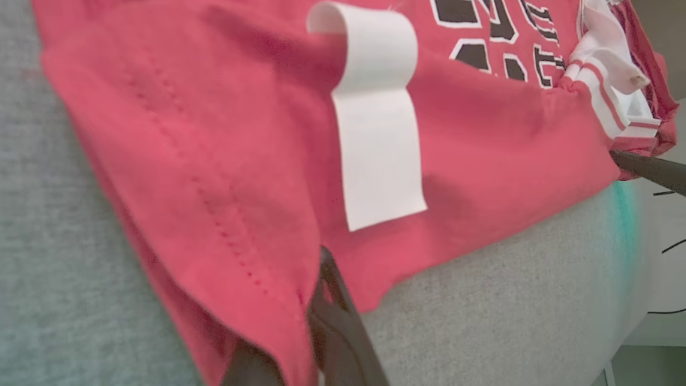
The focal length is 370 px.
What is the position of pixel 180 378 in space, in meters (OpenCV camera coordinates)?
(-0.038, 0.043, 0.078)

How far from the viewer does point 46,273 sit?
0.224ft

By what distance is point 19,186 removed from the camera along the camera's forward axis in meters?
0.07

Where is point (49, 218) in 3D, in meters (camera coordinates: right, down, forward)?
(-0.065, 0.005, 0.073)

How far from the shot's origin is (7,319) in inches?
2.35

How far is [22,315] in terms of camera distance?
0.201 ft

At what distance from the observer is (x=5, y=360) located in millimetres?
58

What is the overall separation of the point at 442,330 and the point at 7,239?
143 mm

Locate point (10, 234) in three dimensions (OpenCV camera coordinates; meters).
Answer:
(-0.069, 0.008, 0.067)

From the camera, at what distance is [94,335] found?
0.228 ft

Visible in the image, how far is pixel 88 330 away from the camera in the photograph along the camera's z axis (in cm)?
6.9

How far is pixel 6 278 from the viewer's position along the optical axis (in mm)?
61

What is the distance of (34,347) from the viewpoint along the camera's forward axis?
0.06m
